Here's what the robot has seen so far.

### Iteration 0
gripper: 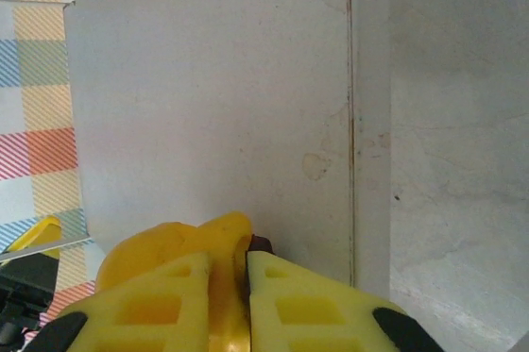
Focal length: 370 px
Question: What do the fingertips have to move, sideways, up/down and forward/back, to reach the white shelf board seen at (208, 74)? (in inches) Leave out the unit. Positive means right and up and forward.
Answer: [-0.3, +1.3, +2.3]


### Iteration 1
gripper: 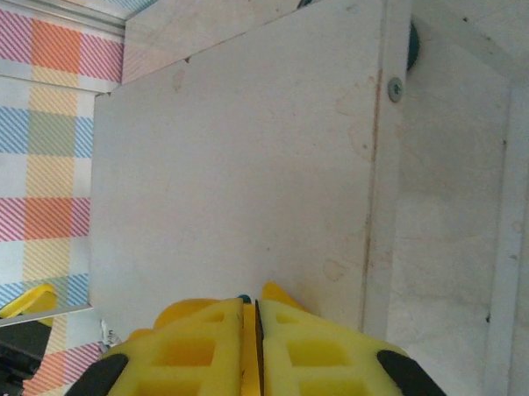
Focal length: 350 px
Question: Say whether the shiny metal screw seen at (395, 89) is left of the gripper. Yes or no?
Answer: no


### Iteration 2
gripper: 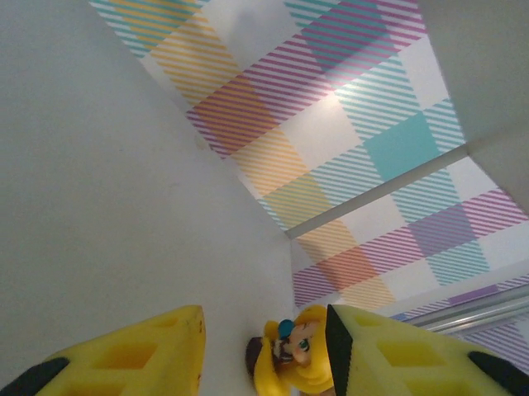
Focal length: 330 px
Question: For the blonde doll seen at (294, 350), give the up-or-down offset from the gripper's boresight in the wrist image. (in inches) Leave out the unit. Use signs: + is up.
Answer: -2.6

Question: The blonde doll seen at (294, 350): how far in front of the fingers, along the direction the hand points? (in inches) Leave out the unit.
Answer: 1.7


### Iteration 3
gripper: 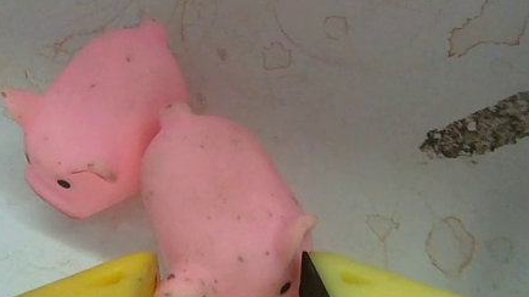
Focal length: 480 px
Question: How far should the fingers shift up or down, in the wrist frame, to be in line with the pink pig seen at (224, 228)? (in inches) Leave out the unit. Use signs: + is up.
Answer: +0.4

